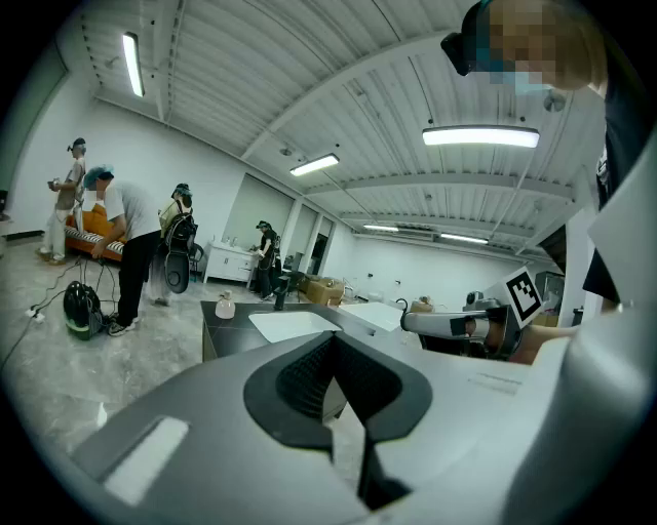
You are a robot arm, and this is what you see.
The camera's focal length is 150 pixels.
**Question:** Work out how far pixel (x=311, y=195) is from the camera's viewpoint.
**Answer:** 3.85m.

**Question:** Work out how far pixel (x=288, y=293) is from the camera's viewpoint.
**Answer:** 3.62m.

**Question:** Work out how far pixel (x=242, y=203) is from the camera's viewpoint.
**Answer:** 3.19m.

